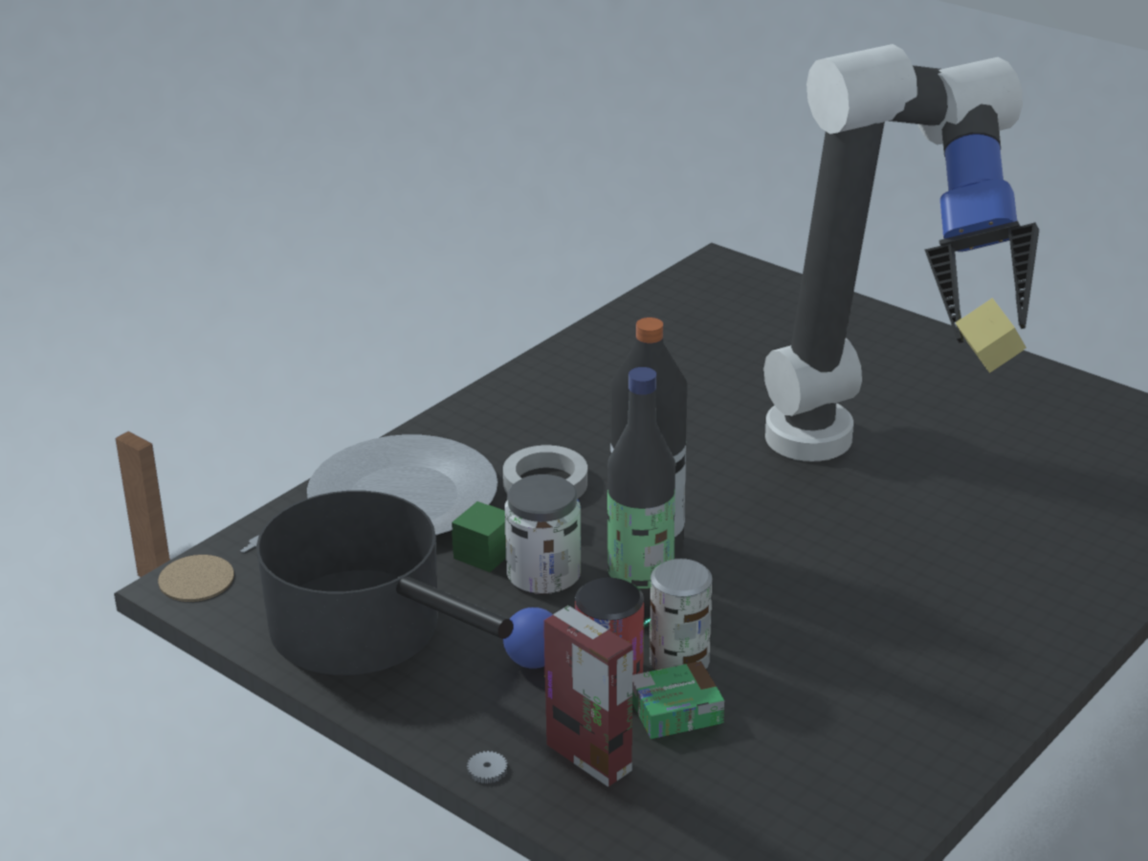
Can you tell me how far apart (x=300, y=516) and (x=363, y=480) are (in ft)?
0.78

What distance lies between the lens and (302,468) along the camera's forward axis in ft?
13.59

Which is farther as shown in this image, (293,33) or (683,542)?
(293,33)

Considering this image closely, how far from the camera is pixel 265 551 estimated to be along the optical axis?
2161 millimetres

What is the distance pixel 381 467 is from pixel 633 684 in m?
0.57

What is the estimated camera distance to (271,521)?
216.7 cm

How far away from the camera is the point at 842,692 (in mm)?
2080

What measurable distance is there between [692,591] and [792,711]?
0.17 m

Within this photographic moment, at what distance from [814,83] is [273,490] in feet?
7.06

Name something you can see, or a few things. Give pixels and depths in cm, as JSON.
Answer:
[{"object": "coaster", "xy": [196, 578], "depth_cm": 226.4}, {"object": "bottle", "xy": [640, 492], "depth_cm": 210.7}]

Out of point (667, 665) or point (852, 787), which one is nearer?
point (852, 787)

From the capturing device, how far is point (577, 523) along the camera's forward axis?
2.21 metres

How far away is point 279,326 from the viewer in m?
4.69

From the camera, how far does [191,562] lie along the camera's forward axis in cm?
229.2

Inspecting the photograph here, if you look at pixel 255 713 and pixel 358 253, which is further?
pixel 358 253

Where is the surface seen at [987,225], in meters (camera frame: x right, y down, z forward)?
(0.463, -0.230, 2.136)

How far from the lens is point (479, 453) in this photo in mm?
2460

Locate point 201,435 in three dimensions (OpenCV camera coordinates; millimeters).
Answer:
(-833, 12, 4261)
